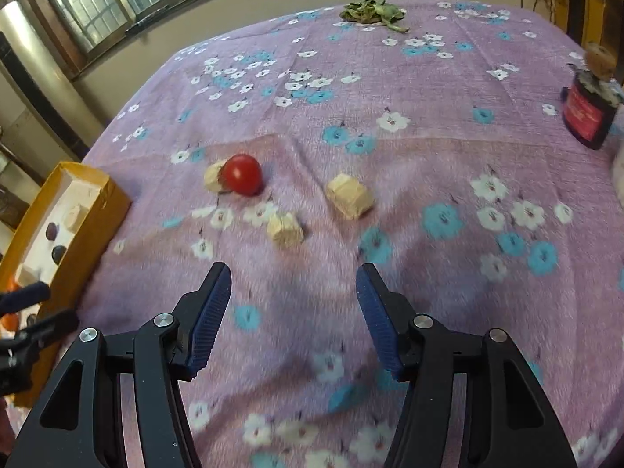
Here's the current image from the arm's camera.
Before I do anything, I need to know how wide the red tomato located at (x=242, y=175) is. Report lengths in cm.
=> Around 3.2 cm across.
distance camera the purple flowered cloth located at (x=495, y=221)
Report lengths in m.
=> I'd estimate 0.132 m.
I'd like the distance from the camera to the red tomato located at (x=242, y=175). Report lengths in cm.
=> Estimated at 19.1 cm.
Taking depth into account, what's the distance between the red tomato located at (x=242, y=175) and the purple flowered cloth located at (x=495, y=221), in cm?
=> Best guess: 17.5 cm.
